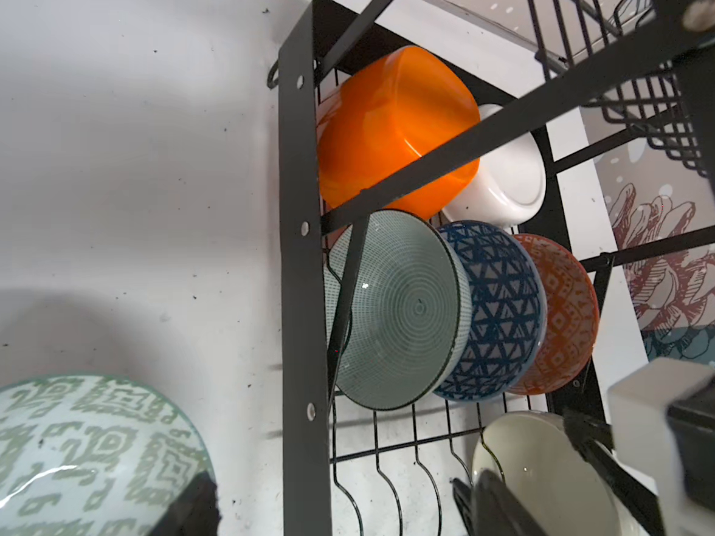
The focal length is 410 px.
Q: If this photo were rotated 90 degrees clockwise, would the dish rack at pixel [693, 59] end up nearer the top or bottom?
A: Bottom
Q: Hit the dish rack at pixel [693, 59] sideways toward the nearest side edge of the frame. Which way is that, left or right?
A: Right
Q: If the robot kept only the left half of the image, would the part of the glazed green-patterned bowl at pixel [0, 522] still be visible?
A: Yes
